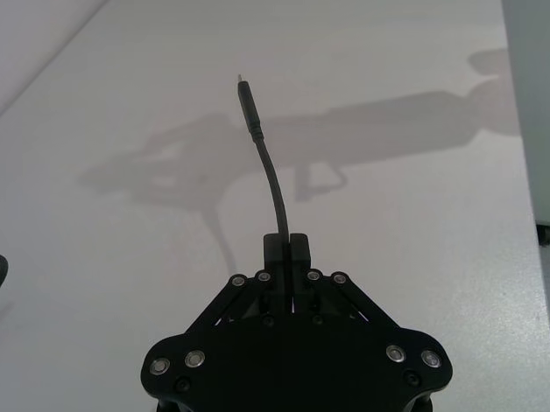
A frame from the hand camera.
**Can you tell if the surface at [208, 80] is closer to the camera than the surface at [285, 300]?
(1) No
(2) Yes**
1

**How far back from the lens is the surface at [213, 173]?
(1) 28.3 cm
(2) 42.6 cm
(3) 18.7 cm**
1

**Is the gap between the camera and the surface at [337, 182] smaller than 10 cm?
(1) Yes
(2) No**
2

